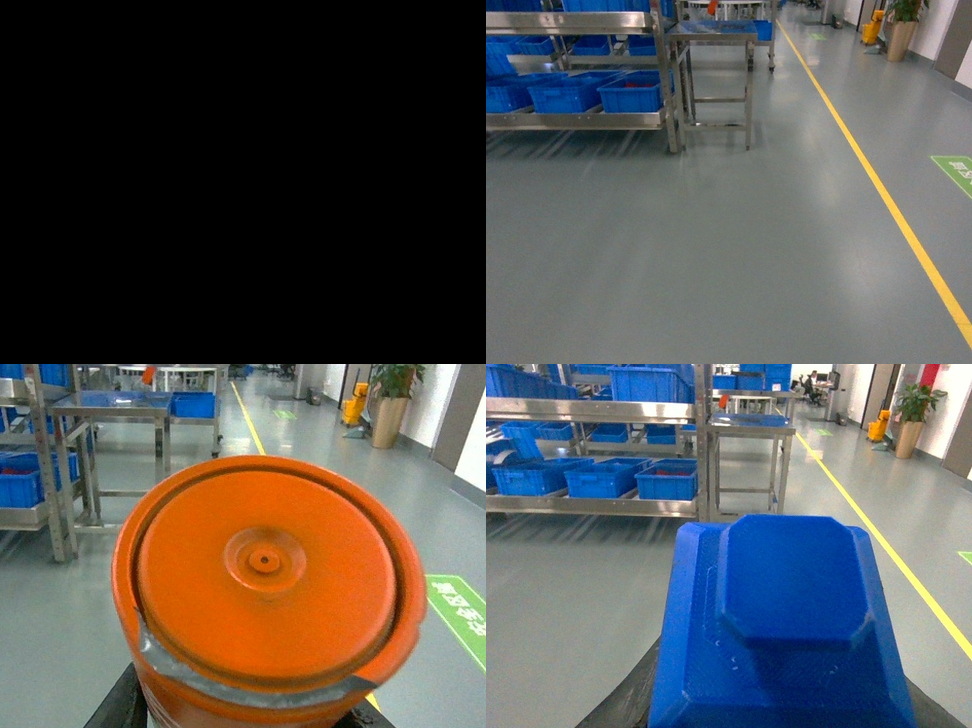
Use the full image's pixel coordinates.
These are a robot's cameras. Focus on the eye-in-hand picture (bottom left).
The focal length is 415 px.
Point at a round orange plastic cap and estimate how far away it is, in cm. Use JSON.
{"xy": [261, 616], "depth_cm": 6.3}
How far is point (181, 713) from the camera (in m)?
0.067
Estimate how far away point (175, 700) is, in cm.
6.4
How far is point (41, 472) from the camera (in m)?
1.925
